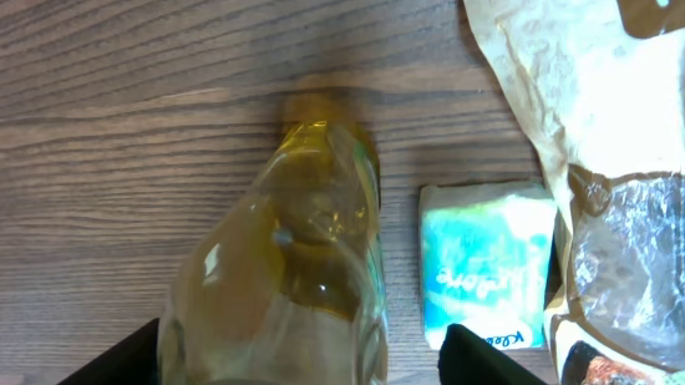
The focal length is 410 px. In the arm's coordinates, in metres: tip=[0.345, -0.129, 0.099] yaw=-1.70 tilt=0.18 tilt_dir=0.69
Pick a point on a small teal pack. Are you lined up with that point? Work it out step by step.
Small teal pack: at (488, 221)
Going straight down, the gripper lands at: (336, 198)
Gap right in the picture ≈ 0.062 m
Gap up in the picture ≈ 0.004 m
Picture right, in the arm's axes = (cos(yaw), sin(yaw)) = (cos(-1.70), sin(-1.70)) = (-0.129, -0.992)
Picture up, in the arm's axes = (-sin(yaw), cos(yaw)) = (0.992, -0.129)
Move = gap right * picture right + gap up * picture up = 0.062 * (-0.129, -0.992) + 0.004 * (0.992, -0.129) = (-0.004, -0.062) m
Target = tip + move = (0.345, -0.129) + (-0.004, -0.062) = (0.341, -0.191) m
Length of the move = sqrt((-0.004)^2 + (-0.062)^2) = 0.062 m
Lined up (within 0.02 m)? 0.062 >= 0.02, so no
